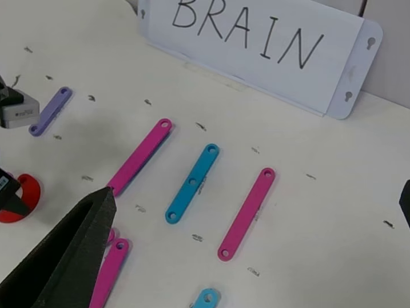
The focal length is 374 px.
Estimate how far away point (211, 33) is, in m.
0.510
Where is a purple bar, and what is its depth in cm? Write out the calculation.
Pixel: (52, 109)
Edges: (32, 135), (69, 88)
Size in pixels = √((69 - 32)² + (135 - 88)²) = 60 px
Physical size ≈ 8.7 cm
Distance = focal length · physical size / size in pixels = 374 · 8.7 / 60 = 54.2 cm
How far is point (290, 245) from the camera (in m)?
0.429
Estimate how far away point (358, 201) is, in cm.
44.4
